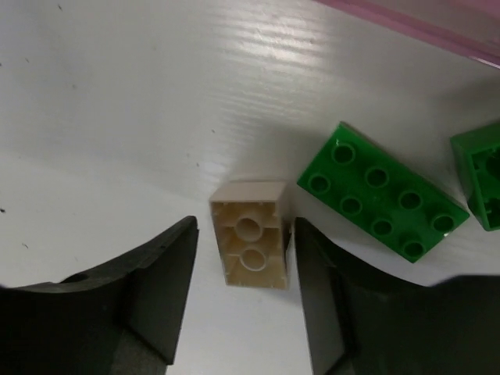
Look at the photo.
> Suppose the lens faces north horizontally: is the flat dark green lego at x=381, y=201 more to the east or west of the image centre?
east
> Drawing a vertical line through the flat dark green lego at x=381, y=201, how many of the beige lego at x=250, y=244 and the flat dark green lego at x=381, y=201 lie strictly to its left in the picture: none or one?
one
